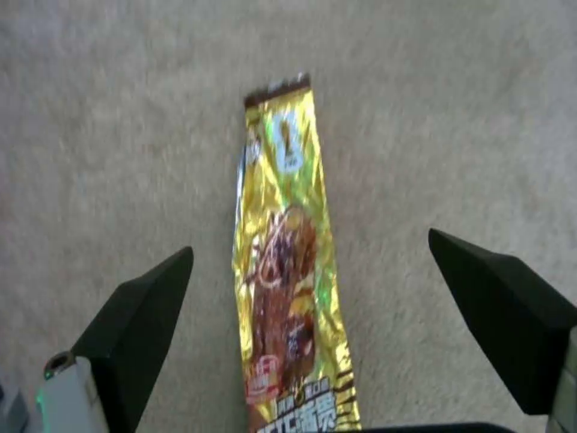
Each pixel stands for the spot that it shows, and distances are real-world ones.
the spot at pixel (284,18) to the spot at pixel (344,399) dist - 215 mm
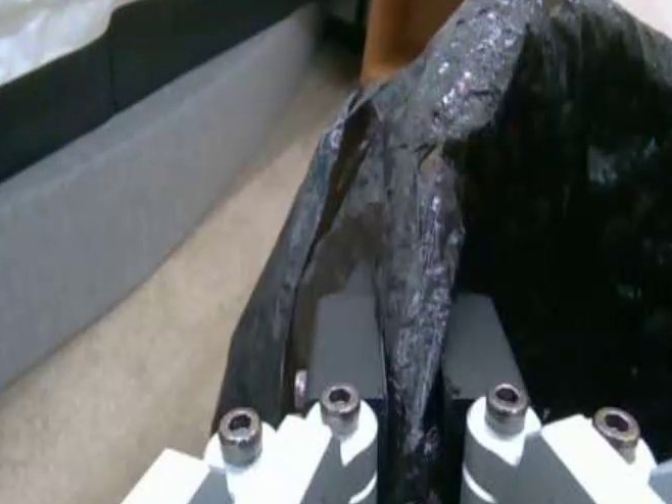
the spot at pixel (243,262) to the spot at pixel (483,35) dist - 693 mm
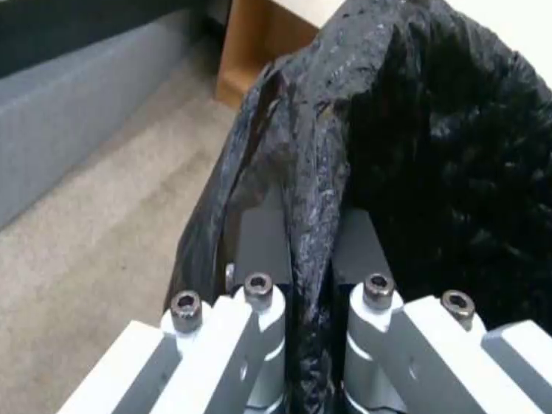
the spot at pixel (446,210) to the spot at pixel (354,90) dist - 138 mm
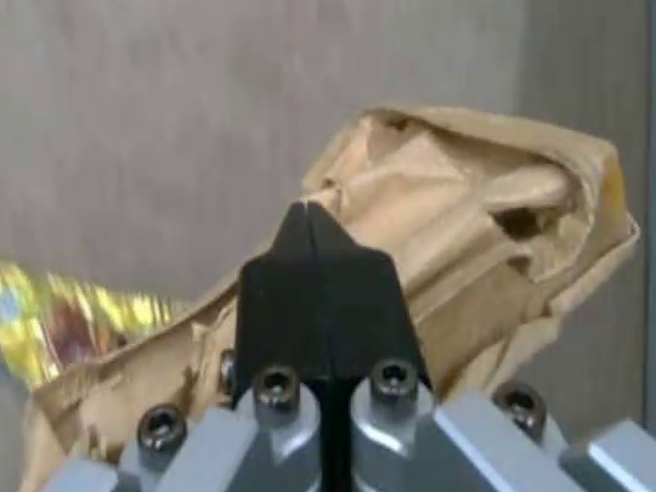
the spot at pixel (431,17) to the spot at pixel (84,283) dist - 408 mm
